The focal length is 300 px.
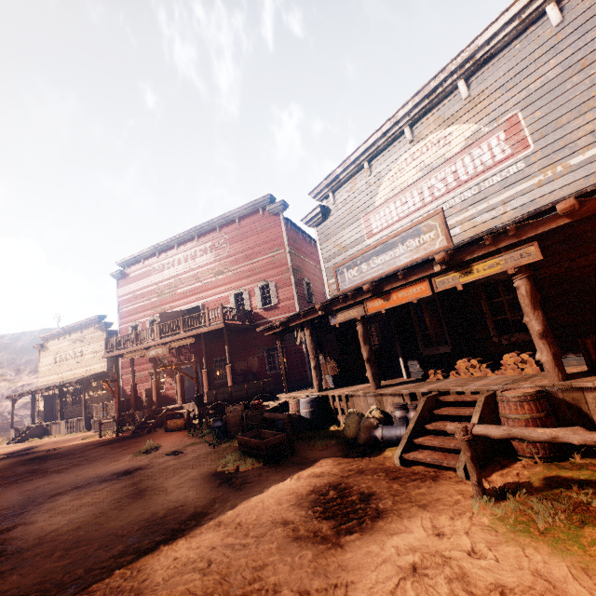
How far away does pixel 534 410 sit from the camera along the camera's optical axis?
14.9 feet

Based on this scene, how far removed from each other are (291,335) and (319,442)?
10291 mm

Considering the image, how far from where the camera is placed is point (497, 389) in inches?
219

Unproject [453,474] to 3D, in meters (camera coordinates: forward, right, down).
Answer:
(4.61, 2.41, 2.73)

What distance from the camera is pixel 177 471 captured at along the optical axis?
739 centimetres

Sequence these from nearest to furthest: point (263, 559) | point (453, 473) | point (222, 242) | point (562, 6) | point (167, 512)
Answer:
point (263, 559)
point (453, 473)
point (167, 512)
point (562, 6)
point (222, 242)

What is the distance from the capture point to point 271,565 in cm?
324

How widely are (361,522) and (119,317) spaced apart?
84.5 ft

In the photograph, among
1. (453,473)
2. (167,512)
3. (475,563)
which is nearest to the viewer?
(475,563)

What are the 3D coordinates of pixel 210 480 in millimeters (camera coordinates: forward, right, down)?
(6328, -1849, 3886)

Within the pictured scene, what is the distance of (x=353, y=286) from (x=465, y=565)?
627 cm

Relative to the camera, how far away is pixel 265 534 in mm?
3881

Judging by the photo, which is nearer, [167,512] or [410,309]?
[167,512]

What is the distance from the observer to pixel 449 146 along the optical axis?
813 cm

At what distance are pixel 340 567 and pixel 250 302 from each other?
1660 cm

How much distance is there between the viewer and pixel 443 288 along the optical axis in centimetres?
629

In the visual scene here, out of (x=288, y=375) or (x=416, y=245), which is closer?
(x=416, y=245)

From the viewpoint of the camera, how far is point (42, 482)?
8.73m

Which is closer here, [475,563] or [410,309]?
[475,563]

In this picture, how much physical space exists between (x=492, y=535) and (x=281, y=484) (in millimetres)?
3391

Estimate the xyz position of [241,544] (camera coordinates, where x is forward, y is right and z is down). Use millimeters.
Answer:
(3756, -710, 3104)

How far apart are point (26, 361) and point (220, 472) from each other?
8103 centimetres

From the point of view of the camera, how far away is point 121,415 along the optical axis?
1888 cm
